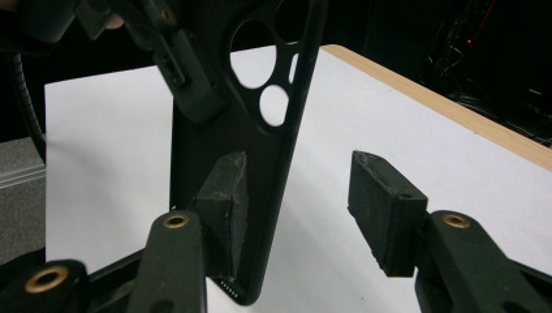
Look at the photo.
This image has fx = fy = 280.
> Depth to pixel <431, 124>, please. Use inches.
About 15.6 inches.
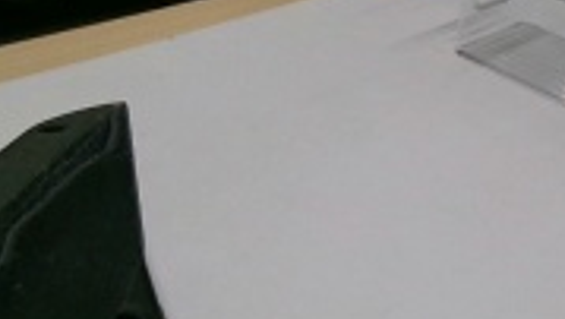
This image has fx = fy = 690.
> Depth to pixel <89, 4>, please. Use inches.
About 84.3 inches.
